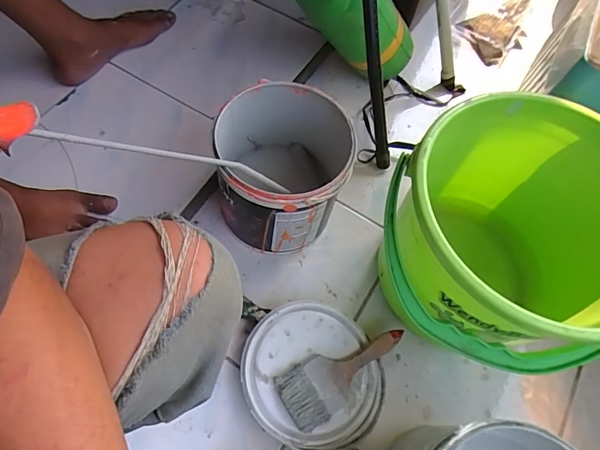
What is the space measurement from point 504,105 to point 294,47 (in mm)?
471

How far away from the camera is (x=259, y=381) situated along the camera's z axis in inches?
21.43

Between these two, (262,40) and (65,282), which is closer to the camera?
(65,282)

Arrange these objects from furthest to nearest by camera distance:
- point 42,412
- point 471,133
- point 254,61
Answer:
point 254,61 > point 471,133 > point 42,412

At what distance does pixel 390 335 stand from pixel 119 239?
0.399 meters

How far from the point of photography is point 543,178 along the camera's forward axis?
0.602 metres

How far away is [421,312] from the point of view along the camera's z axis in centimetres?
49.7

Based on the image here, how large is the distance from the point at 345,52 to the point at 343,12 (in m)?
0.097

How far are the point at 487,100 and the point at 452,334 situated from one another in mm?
278

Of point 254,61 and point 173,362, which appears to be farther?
point 254,61

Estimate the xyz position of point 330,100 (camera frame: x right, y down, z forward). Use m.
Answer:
(0.040, -0.169, 0.573)

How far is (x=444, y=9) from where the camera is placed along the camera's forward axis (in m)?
0.775

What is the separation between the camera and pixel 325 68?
0.858m

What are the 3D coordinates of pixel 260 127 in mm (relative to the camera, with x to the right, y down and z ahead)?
(-59, -144, 624)

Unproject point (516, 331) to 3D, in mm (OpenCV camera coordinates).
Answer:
(222, 110, 454)

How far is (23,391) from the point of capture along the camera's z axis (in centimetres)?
22.1

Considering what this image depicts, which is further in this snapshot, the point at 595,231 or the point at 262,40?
the point at 262,40

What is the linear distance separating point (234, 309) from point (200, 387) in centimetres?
6.3

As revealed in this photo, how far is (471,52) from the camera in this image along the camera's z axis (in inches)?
37.55

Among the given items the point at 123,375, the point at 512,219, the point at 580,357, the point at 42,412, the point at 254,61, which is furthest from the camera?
the point at 254,61

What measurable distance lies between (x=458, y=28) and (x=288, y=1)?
0.395m

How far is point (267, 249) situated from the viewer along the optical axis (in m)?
0.636

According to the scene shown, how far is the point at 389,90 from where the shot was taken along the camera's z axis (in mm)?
845
